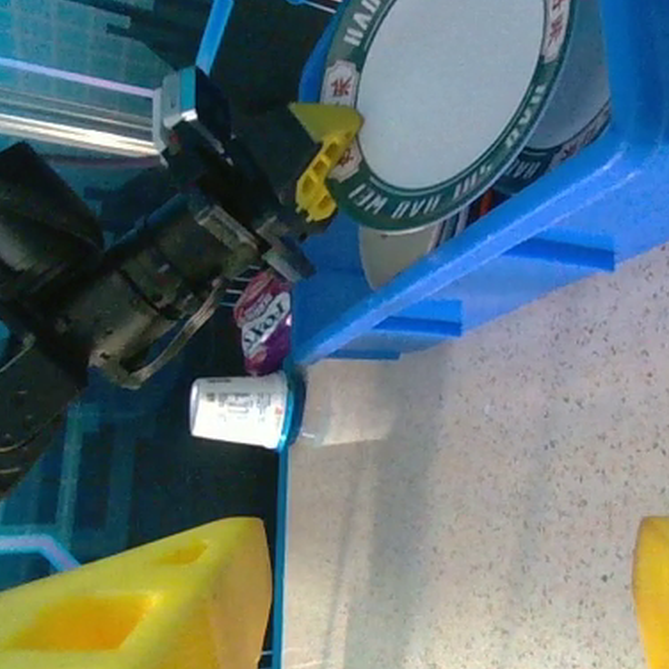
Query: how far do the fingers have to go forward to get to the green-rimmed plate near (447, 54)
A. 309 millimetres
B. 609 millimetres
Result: A
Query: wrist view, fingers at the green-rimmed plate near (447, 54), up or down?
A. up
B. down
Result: A
